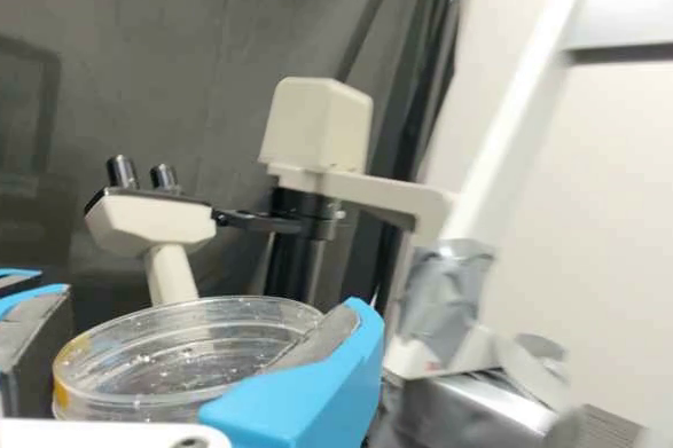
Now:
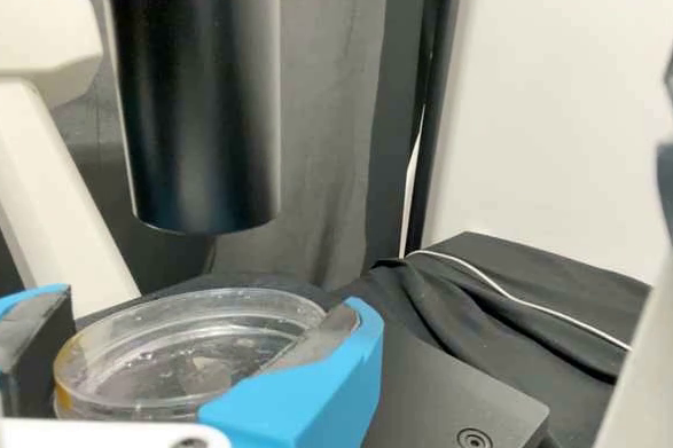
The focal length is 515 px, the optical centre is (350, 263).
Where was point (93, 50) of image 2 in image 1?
[210, 233]
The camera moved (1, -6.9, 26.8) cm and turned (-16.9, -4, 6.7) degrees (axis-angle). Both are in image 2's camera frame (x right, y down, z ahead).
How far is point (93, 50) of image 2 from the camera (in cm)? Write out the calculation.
Match in image 1: (210, 233)
Lens distortion: small
Without the rotation = (210, 233) rotated by (16.9, 4, -6.7) degrees = (229, 91)
Parallax in x = 229 − 93 = 136 px
Pixels from centre = 229 − 350 = -121 px
Depth = (focal length × move right − pixels from centre × move ahead) ÷ parallax = (515 × 1 − (-121) × 26.8) ÷ 136 = (515 − (-3242.8)) ÷ 136 = 3757.8 ÷ 136 = 27.6 cm
